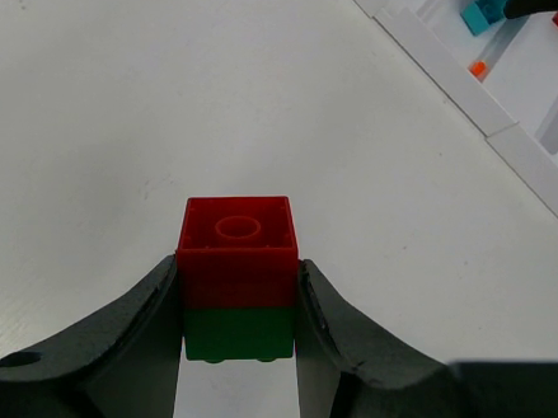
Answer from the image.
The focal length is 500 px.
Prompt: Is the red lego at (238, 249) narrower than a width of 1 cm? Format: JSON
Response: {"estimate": false}

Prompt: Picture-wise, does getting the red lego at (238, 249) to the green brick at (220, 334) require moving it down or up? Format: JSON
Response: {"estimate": "down"}

